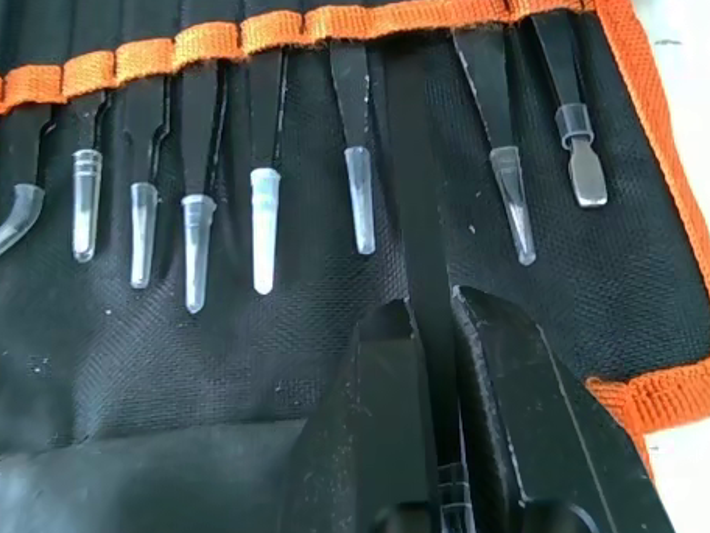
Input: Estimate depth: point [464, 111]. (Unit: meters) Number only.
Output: 0.132
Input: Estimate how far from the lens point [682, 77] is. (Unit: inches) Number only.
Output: 5.0
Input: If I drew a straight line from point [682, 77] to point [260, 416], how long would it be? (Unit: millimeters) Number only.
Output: 112
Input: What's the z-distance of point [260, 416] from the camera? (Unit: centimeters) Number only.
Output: 11.6
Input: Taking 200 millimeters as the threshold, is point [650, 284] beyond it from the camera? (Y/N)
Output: N.
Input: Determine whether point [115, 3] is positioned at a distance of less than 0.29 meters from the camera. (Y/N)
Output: Y.
